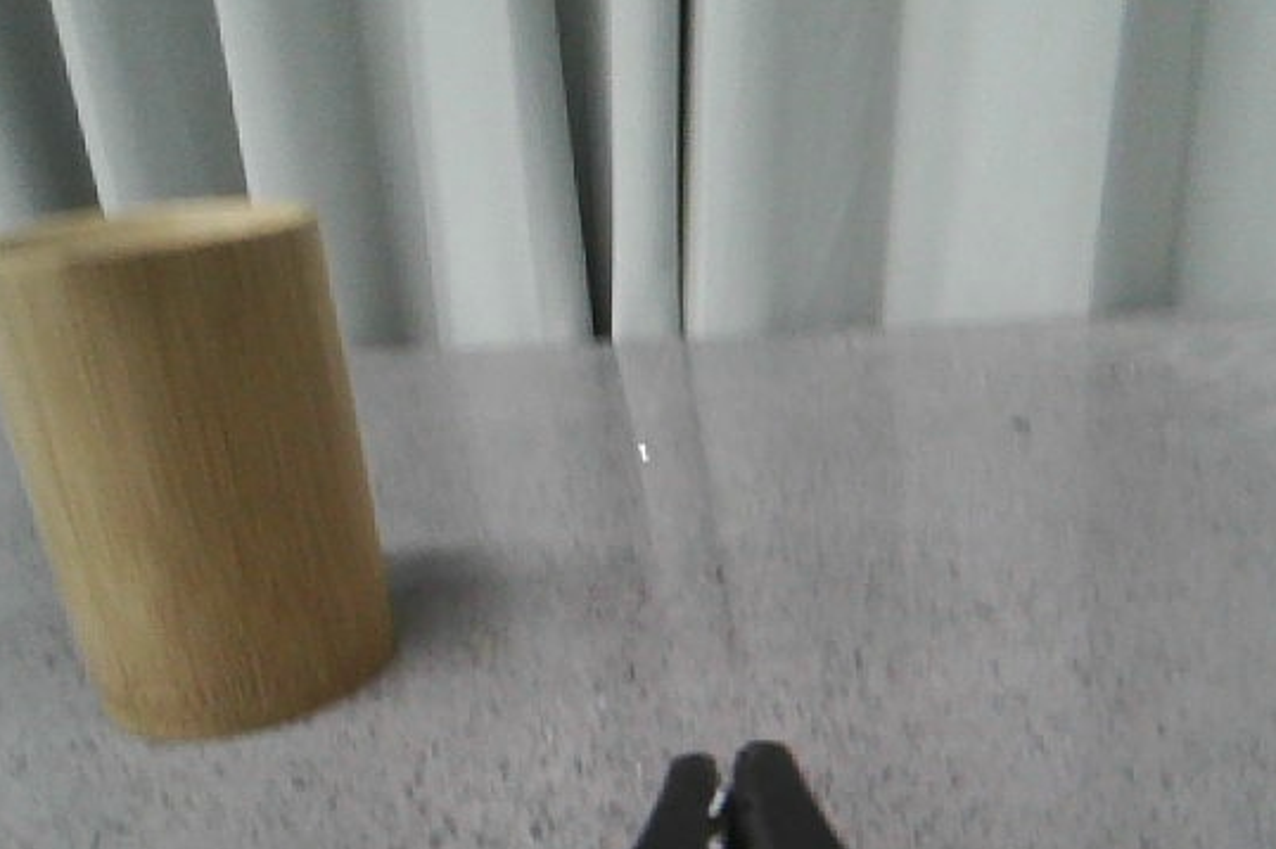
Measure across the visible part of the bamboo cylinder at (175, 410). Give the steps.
Physical span ≈ 14.4 cm
Endpoints: (133, 210), (242, 730)
Apparent span = √((242 − 133)² + (730 − 210)²) = 531 px
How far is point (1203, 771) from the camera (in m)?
0.268
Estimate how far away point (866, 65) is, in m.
0.652
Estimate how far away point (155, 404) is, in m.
0.267
